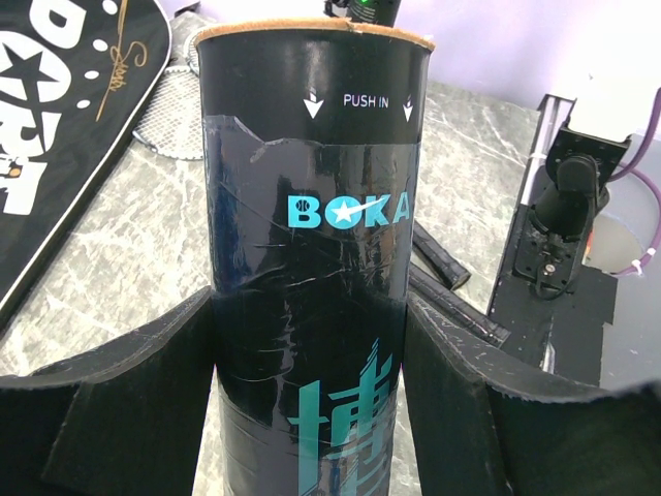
Euclidean the surface at column 564, row 206–the surface at column 647, row 270:
14 cm
camera range to the surface at column 564, row 206:
45 cm
the surface at column 478, row 181/the surface at column 113, row 242 closer to camera:
the surface at column 113, row 242
dist the surface at column 253, row 103 to the surface at column 179, row 120:
57 cm
depth reading for the surface at column 253, row 103:
10 cm
nearer of the surface at column 647, row 270 and the surface at column 179, row 120:
the surface at column 647, row 270
the surface at column 492, row 198 depth (from camera):
53 cm
Distance (the surface at column 492, row 198, the surface at column 113, row 242):
48 cm
